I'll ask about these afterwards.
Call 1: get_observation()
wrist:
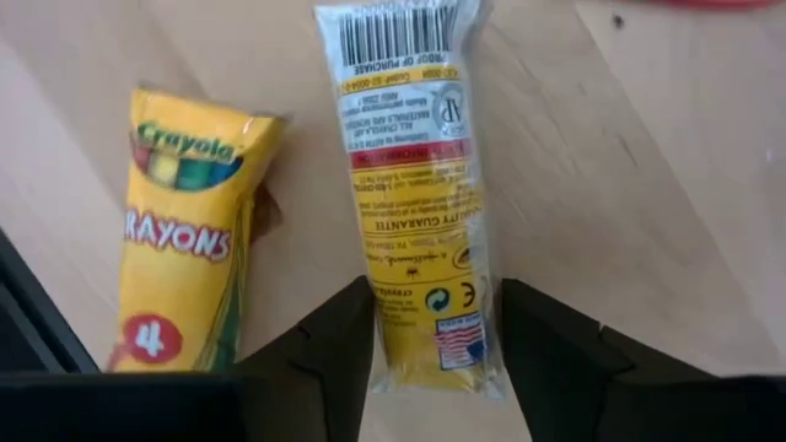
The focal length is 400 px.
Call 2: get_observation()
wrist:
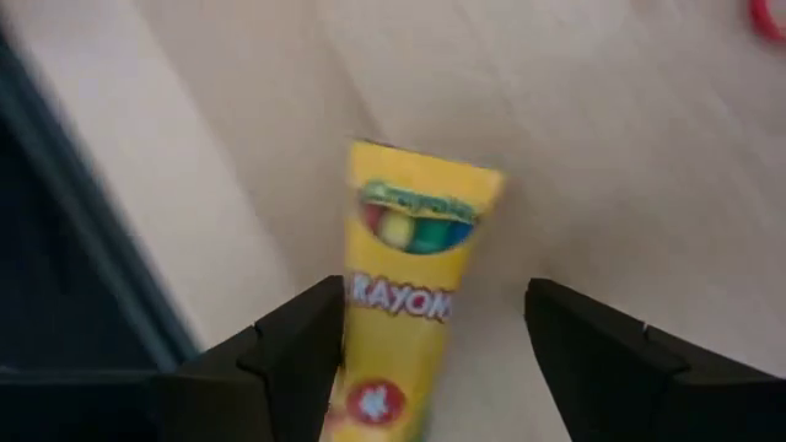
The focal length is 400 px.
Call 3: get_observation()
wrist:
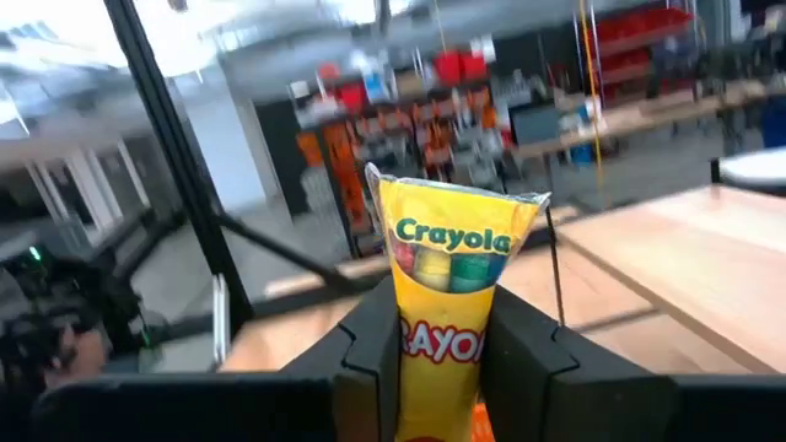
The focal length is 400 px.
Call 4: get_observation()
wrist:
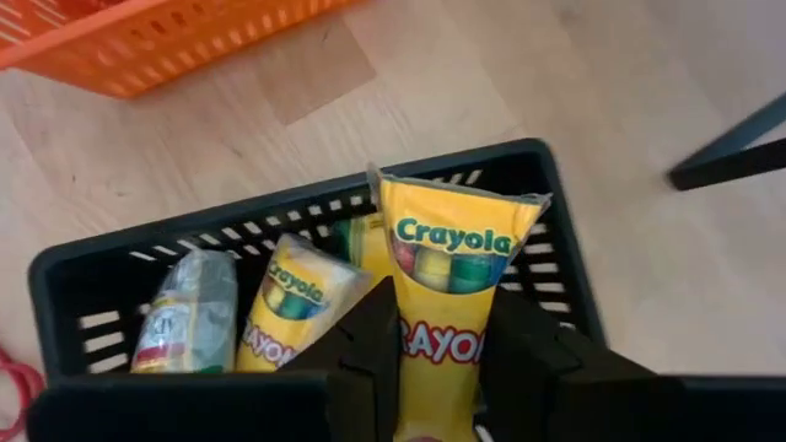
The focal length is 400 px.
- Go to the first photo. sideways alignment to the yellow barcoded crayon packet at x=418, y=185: left 5 mm
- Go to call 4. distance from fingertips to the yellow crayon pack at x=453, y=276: 29 mm
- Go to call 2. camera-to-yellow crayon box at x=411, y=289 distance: 91 mm
